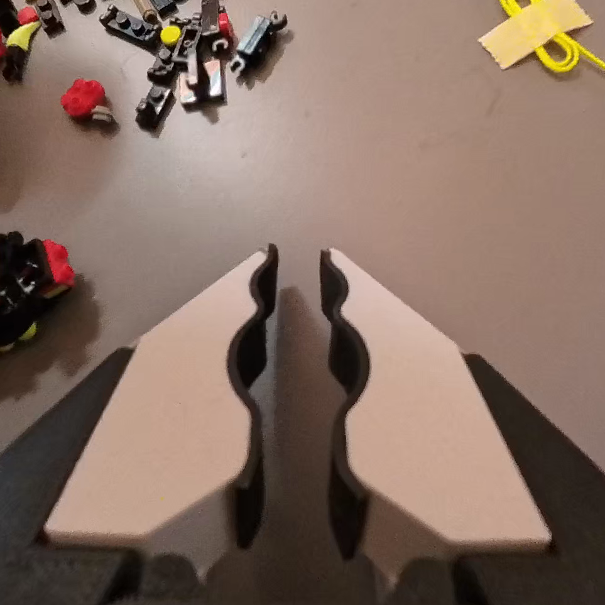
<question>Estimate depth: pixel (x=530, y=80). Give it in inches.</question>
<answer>6.6 in</answer>
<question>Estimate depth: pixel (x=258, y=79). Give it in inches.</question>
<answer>7.3 in</answer>
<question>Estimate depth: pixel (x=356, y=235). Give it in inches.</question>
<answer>6.4 in</answer>
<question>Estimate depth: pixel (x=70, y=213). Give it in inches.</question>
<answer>7.2 in</answer>
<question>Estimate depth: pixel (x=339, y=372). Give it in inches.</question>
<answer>4.4 in</answer>
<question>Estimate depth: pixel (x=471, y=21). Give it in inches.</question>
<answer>7.0 in</answer>
